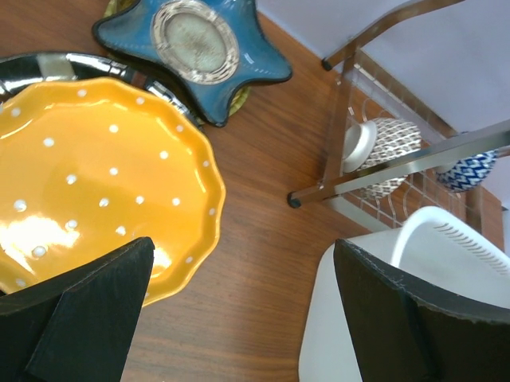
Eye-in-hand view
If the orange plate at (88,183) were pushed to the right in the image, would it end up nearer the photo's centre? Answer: Yes.
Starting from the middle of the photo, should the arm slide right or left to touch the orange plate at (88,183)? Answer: Left.
